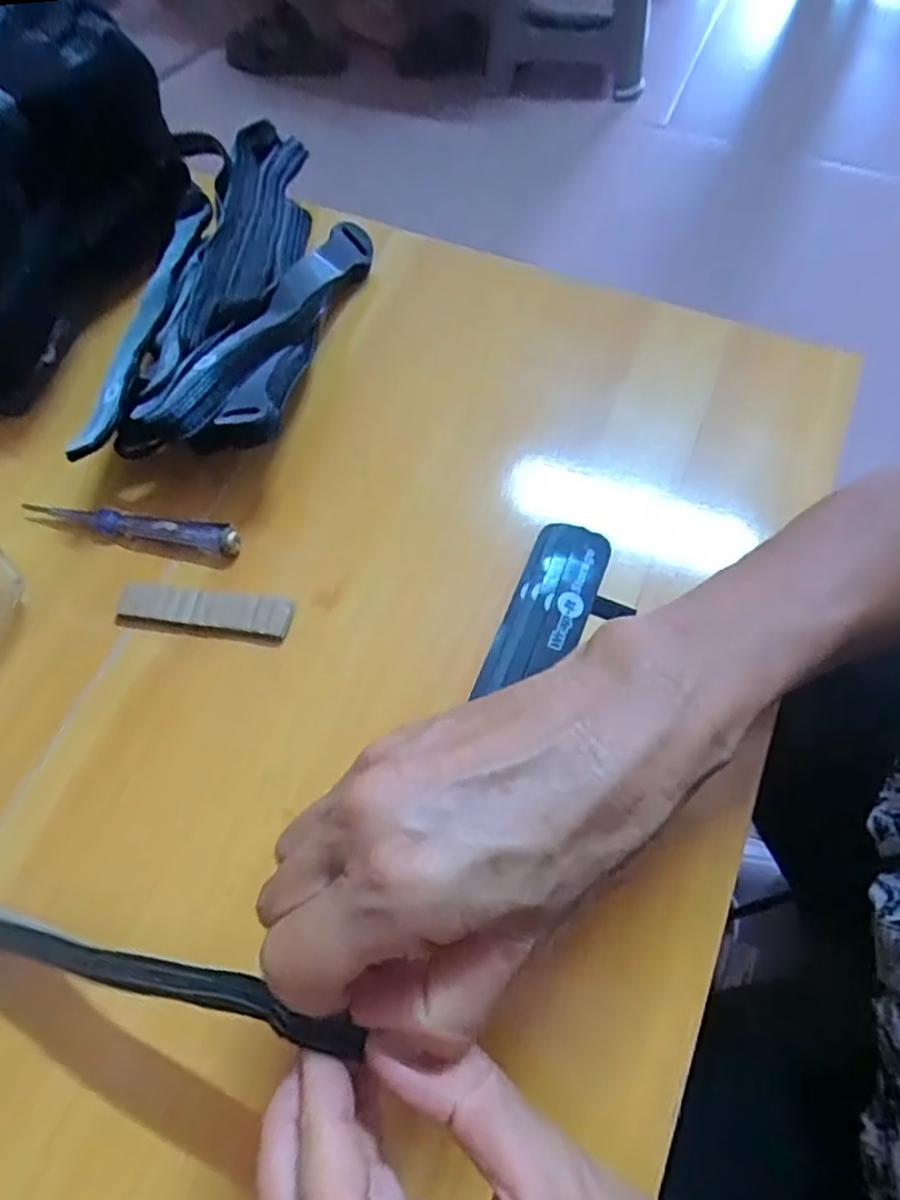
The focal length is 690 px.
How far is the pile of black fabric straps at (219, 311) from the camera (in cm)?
40.1
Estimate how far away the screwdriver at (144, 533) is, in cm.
36.1
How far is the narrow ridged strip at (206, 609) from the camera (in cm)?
34.0
